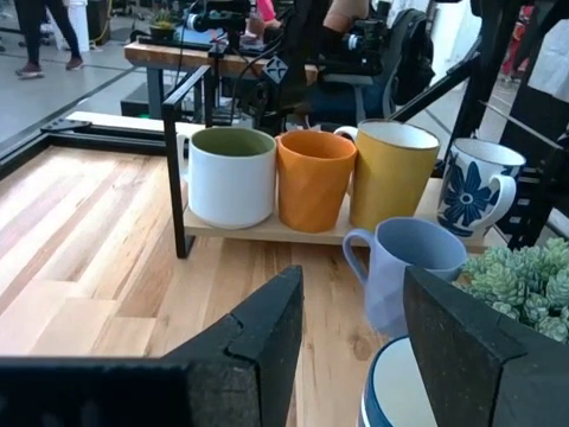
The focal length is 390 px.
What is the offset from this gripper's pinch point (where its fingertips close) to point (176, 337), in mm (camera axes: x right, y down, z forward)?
(-120, 94, 256)

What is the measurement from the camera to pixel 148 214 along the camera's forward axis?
1.775 feet

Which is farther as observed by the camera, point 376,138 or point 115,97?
point 115,97

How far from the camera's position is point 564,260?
286 millimetres

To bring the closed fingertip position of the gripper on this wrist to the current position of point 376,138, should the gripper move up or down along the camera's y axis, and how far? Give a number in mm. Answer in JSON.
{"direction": "up", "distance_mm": 102}

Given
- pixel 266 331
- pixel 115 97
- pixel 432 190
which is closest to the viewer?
pixel 266 331

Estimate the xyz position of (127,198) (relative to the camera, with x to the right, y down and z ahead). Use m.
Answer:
(-0.221, -0.021, 0.570)

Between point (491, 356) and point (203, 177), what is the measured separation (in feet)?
1.233

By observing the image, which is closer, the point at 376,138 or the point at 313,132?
the point at 376,138

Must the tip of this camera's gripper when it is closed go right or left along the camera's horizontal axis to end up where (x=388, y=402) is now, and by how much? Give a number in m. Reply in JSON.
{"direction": "right", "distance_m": 0.036}

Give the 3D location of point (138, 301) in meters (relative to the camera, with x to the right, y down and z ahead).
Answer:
(-0.145, 0.089, 0.400)

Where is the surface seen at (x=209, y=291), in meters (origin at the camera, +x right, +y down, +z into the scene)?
(-0.079, 0.083, 0.420)

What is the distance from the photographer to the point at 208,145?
1.516 feet

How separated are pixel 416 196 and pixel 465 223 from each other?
82 millimetres

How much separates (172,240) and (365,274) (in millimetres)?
245

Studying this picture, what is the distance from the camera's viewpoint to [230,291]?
42.3 cm

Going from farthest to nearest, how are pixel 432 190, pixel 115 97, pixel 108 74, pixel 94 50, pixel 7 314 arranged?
pixel 94 50 > pixel 108 74 > pixel 115 97 > pixel 432 190 > pixel 7 314

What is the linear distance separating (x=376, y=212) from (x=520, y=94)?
2.926 meters

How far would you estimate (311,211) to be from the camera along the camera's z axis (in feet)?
1.422

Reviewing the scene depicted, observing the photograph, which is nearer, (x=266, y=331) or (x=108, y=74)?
(x=266, y=331)

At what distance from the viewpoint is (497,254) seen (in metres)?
0.312

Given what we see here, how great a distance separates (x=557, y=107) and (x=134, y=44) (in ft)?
8.325

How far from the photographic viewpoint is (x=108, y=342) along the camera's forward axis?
0.354 m

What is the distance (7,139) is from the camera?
2.807m

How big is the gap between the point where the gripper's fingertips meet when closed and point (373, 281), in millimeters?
272

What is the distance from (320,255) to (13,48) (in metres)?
6.051

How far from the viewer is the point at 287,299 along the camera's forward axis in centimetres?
8.2
